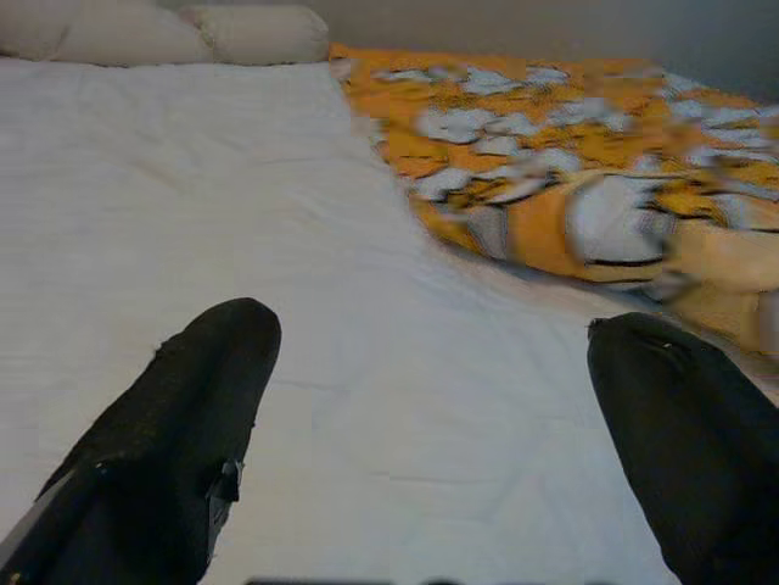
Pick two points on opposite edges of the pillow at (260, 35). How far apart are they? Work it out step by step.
Physical span ≈ 26.4 cm
Opposite edges: (204, 36), (327, 34)
Apparent span = sqrt((327 - 204)^2 + (36 - 34)^2) = 123 px
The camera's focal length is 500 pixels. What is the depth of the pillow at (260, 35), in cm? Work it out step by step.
Distance = focal length * physical span / apparent span = 500 * 26.4 / 123 = 107.3 cm
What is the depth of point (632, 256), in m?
0.41
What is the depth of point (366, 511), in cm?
28.1
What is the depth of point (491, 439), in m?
0.33
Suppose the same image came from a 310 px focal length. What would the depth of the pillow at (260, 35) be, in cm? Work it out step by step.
Distance = focal length * physical span / apparent span = 310 * 26.4 / 123 = 66.5 cm
